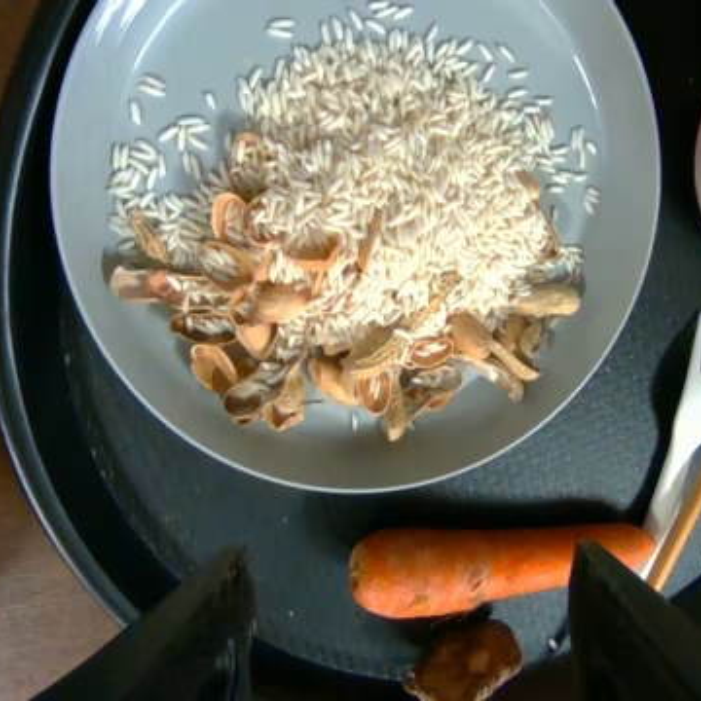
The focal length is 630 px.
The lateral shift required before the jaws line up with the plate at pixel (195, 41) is 0.06 m left.
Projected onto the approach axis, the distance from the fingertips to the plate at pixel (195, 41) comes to 0.13 m.
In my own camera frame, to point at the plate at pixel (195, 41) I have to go up.
